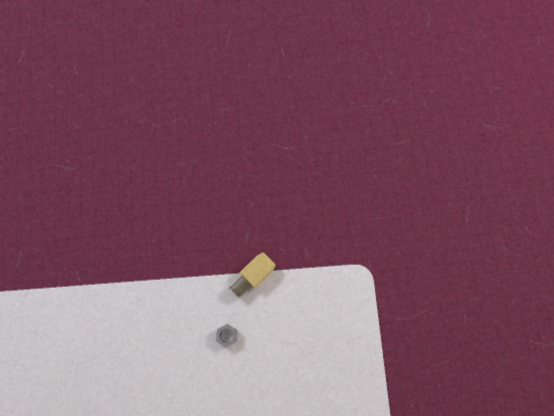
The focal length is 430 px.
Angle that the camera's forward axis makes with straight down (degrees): 15°
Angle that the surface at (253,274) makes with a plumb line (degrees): 90°
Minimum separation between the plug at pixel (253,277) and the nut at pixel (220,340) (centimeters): 2.2 cm
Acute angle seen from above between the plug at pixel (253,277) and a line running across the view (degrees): 45°
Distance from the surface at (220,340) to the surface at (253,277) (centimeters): 5.6 cm
